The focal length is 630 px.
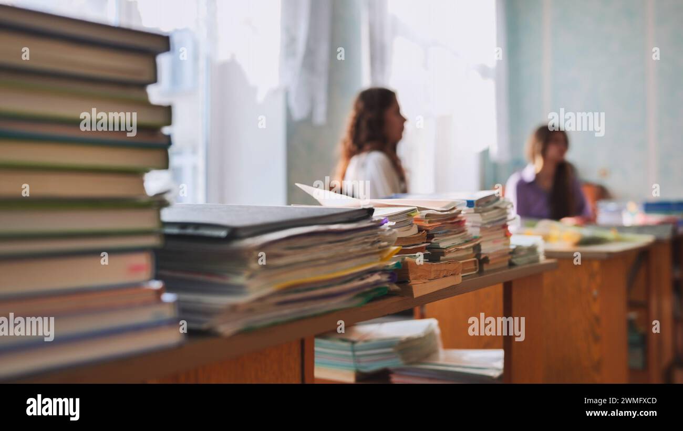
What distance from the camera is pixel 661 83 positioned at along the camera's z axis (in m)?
5.09

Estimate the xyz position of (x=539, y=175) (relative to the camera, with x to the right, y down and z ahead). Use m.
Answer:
(1.20, -0.25, 3.82)

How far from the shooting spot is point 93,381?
501mm

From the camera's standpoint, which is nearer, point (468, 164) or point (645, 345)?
point (645, 345)

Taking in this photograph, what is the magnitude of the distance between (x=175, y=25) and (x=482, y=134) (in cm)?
316

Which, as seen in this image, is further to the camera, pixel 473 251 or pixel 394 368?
pixel 394 368

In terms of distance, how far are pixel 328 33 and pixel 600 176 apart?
3000 millimetres

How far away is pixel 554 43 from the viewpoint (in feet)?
18.4

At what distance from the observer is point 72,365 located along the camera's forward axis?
1.64 feet

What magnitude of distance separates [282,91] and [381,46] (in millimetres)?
943

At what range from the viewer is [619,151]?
525cm

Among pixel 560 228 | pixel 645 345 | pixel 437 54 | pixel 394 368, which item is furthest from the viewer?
pixel 437 54

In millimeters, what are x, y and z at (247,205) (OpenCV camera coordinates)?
(-126, -13, 840)

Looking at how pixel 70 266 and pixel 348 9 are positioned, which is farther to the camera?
pixel 348 9

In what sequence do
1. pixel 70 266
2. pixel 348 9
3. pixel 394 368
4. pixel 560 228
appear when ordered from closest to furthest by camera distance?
pixel 70 266, pixel 394 368, pixel 560 228, pixel 348 9

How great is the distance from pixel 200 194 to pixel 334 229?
2.55 m

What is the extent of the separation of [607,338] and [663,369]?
1.24 metres

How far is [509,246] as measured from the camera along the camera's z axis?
1.26m

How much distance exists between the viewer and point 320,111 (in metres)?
3.41

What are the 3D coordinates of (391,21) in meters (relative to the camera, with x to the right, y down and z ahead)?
(0.32, -1.24, 4.02)

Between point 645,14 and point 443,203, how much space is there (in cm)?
499

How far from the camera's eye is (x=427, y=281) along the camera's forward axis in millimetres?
921

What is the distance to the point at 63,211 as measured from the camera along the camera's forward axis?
1.67 ft
